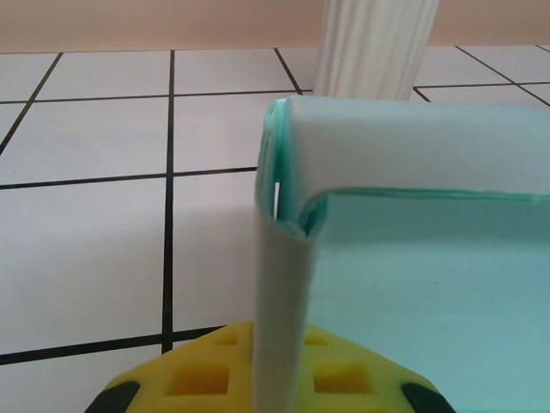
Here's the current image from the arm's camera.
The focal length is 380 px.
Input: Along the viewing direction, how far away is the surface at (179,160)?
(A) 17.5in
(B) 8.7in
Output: B
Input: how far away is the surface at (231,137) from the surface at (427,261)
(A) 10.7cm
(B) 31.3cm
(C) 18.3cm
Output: C
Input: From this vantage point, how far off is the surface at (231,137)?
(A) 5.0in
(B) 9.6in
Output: B
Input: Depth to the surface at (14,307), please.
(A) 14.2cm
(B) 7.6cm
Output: A
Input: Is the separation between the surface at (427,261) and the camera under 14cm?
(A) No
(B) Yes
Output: B
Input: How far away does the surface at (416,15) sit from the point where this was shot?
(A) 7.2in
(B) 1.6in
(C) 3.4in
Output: A
